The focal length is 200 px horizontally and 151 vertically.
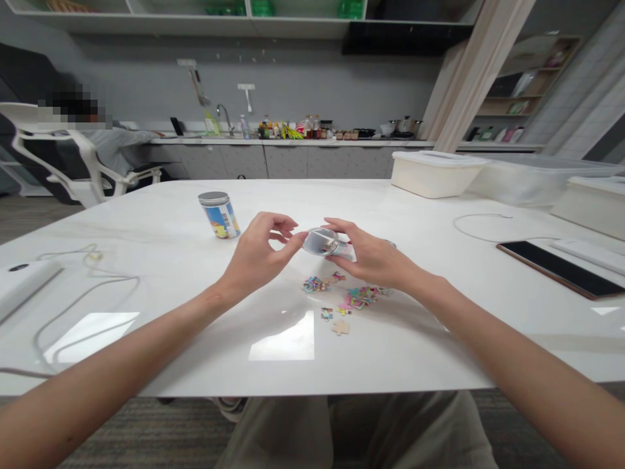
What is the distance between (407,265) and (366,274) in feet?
0.16

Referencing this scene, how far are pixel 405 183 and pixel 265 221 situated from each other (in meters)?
0.69

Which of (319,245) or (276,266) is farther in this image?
(319,245)

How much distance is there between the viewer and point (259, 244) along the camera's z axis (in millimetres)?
221

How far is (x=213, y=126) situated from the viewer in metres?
2.15

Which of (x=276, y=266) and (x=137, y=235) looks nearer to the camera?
(x=276, y=266)

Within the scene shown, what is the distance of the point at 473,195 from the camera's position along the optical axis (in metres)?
0.72

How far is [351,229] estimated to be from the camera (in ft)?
0.83

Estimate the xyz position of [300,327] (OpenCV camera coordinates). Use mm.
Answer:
(-15, 156, 256)

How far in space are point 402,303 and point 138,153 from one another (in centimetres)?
255.6

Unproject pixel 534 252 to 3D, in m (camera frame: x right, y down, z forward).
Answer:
(0.437, 0.047, 0.393)

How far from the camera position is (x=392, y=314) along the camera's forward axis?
27.2 centimetres

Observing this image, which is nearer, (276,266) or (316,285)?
(276,266)

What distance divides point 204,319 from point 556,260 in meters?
0.59

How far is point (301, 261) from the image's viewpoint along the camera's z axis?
38.1 cm

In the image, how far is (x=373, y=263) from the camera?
0.24m

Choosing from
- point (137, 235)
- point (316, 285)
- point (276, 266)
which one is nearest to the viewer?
point (276, 266)

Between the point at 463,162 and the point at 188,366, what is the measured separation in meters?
0.83

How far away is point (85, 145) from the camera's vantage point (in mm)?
1293

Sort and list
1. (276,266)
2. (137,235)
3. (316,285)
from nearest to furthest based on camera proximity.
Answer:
1. (276,266)
2. (316,285)
3. (137,235)

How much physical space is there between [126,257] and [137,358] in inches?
11.96

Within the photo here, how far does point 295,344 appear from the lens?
236 mm

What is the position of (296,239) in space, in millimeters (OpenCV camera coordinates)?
(-19, 8, 246)
